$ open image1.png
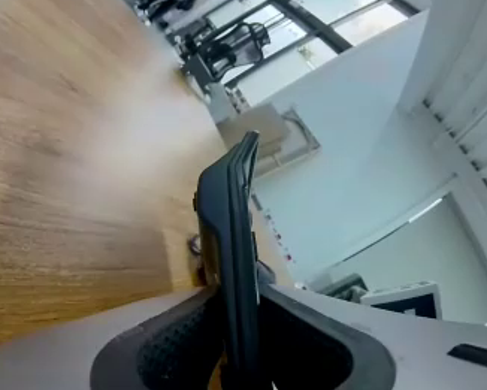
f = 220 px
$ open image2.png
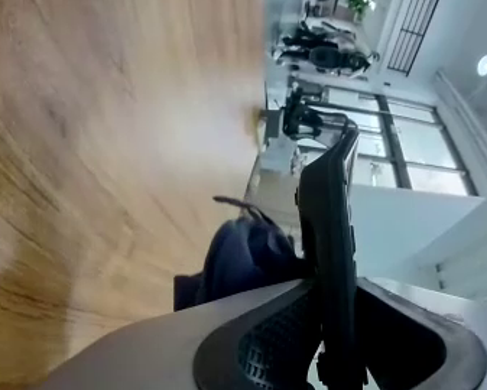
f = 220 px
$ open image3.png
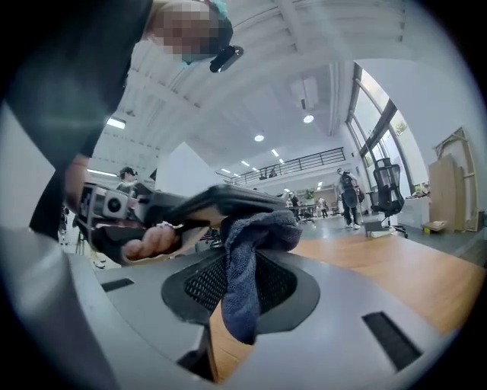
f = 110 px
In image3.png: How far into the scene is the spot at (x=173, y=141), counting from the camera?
7.7 feet
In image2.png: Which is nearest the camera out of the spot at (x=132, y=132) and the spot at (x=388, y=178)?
The spot at (x=132, y=132)
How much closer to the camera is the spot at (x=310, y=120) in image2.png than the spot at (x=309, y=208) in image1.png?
1.6 feet
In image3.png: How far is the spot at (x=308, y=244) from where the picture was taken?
2.1 feet
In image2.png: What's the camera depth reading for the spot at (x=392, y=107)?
14.1 feet
